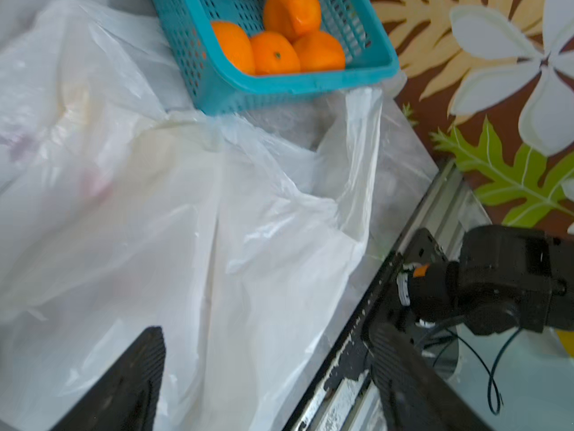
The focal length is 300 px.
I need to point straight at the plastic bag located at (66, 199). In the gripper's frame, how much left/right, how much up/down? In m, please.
0.140 m to the left and 0.020 m down.
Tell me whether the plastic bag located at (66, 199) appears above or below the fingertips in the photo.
Above.
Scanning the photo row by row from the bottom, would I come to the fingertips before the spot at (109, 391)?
No.
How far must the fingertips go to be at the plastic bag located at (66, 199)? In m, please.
Roughly 0.184 m.
